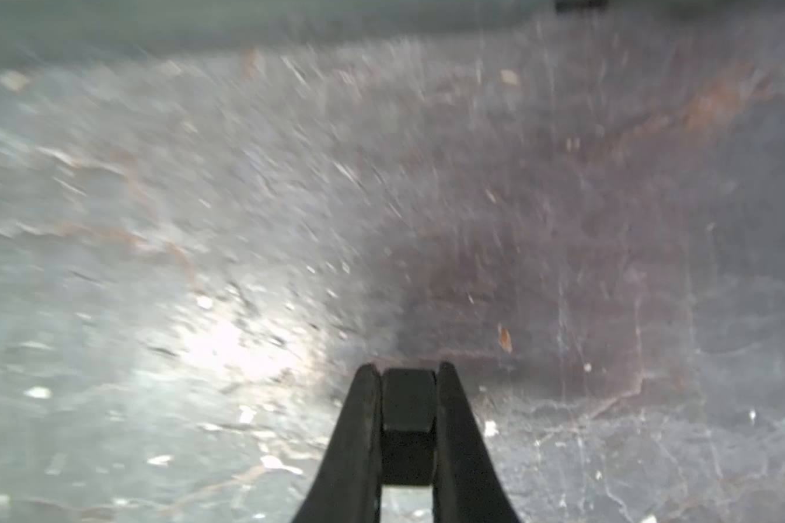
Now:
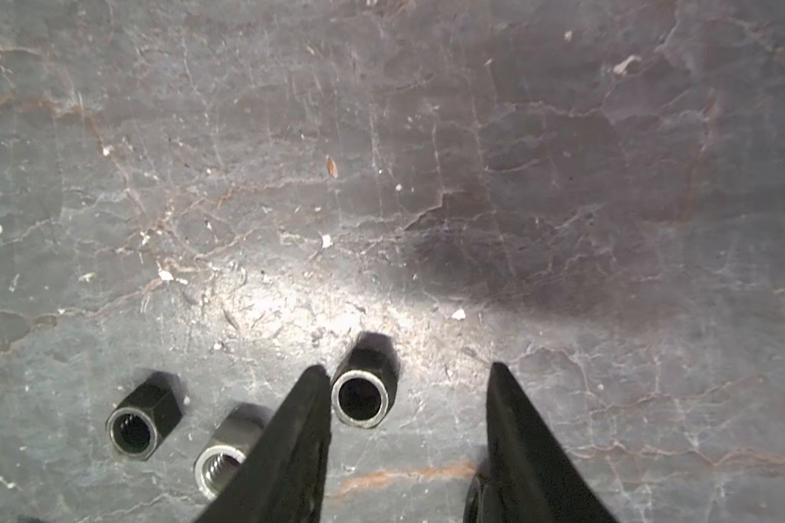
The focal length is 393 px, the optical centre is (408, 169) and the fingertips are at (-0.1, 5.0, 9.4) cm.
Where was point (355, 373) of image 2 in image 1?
out of view
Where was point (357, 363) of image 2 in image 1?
out of view
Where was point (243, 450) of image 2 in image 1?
out of view
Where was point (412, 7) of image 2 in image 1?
[623, 156]
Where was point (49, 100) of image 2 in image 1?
[130, 232]
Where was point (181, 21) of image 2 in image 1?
[323, 147]
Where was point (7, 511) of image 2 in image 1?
out of view
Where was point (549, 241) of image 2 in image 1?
[766, 440]
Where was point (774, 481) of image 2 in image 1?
out of view
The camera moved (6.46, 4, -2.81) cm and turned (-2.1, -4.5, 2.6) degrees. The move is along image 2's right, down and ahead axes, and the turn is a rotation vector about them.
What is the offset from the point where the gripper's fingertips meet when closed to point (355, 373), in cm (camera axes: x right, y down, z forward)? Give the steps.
Match in image 1: out of view, so can't triangulate
Estimated depth ≈ 13.2 cm
Right of the camera ≈ -1.8 cm
Down from the camera ≈ 6.4 cm
Offset = (right, down, depth) − fingertips = (-1.8, 6.4, 13.2) − (-0.1, 5.0, 9.4) = (-1.7, 1.4, 3.8) cm
Between the fingers? no
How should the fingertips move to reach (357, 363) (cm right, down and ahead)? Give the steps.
Match in image 1: out of view, so can't triangulate
Estimated depth ≈ 13.6 cm
Right of the camera ≈ -1.8 cm
Down from the camera ≈ 6.3 cm
Offset = (right, down, depth) − fingertips = (-1.8, 6.3, 13.6) − (-0.1, 5.0, 9.4) = (-1.7, 1.3, 4.2) cm
Between the fingers? no
